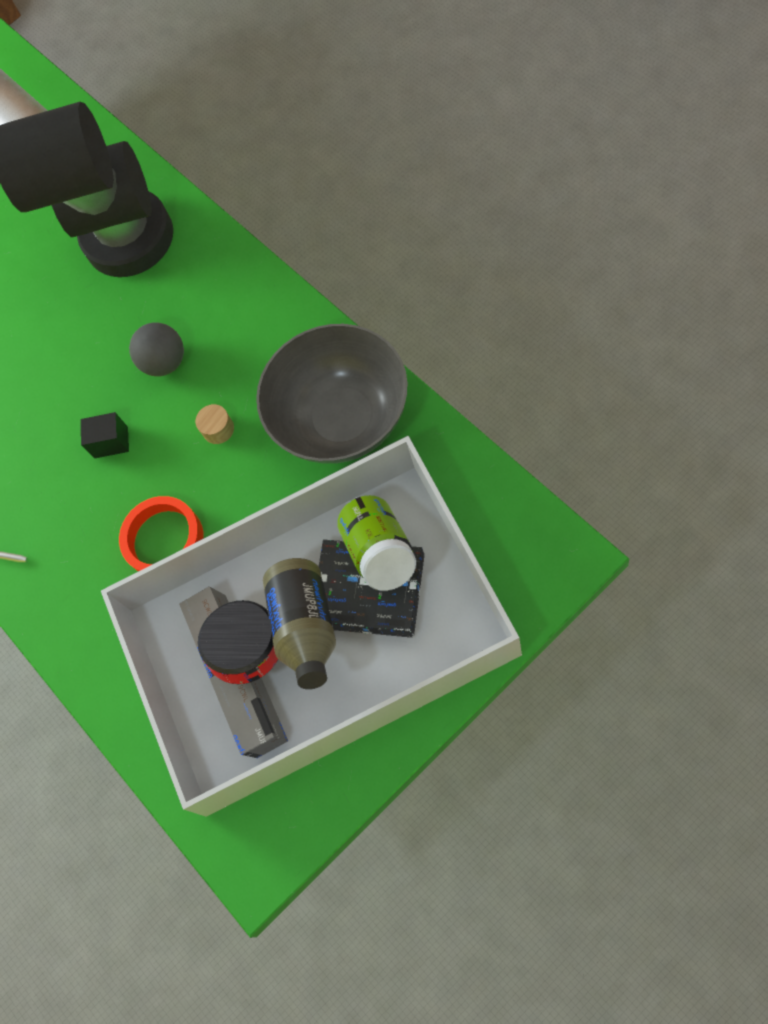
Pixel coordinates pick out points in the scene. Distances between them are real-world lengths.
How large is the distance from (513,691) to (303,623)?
83.7 cm

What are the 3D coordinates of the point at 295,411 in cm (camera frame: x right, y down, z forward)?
(-10.7, -12.2, 128.2)

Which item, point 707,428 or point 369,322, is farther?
point 369,322

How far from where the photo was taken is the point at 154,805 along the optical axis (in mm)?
1146

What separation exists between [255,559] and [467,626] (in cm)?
26.0

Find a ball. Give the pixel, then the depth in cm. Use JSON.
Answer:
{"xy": [156, 349], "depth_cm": 128.9}

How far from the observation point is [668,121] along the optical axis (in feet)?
7.157

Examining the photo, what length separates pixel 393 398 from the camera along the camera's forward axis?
49.39 inches

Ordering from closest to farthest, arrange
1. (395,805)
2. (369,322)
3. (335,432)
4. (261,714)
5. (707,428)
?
1. (261,714)
2. (335,432)
3. (395,805)
4. (707,428)
5. (369,322)

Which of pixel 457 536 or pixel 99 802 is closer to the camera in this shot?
pixel 457 536

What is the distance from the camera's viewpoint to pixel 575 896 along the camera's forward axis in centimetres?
167.3

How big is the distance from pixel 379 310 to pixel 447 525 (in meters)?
1.029

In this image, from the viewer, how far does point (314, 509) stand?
1.218 m

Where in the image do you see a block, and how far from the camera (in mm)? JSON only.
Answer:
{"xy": [104, 435], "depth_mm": 1279}

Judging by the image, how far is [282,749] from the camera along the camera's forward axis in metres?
1.144

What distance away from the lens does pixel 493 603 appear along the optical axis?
110.6 centimetres

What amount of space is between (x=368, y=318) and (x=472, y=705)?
1161mm

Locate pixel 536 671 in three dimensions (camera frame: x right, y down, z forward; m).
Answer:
(0.261, 0.273, 1.812)

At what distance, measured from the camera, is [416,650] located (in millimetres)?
1160
